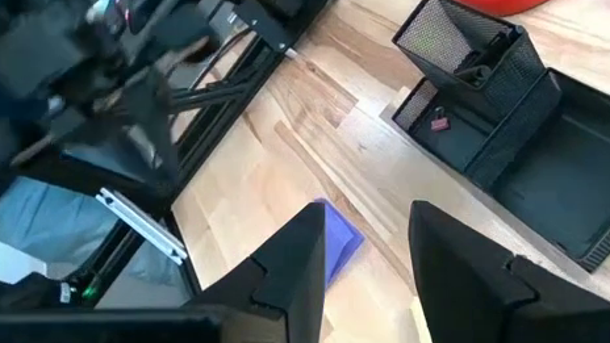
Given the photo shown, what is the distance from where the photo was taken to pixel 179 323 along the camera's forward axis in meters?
0.036

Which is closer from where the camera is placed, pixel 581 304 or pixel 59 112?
pixel 581 304

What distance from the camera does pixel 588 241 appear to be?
0.296 metres

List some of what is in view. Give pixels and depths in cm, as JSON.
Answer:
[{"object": "organizer", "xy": [535, 134], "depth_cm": 34.3}]

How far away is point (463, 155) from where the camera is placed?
38.3cm

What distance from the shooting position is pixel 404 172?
1.392ft

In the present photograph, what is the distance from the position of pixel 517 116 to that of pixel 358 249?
197mm

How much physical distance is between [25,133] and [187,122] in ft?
1.429

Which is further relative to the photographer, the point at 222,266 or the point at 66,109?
the point at 222,266

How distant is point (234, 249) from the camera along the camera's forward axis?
55.4cm

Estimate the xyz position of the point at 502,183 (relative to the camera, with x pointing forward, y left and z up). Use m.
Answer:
(0.350, -0.167, -0.010)

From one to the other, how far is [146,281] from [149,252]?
4.5 centimetres

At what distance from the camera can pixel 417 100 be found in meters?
0.420

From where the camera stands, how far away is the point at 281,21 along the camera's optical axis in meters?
0.615

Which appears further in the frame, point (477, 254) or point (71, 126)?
point (71, 126)

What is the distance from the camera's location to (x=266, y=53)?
632mm

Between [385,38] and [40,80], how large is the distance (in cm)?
37.1

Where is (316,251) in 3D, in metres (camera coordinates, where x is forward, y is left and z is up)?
(0.082, -0.002, -0.015)
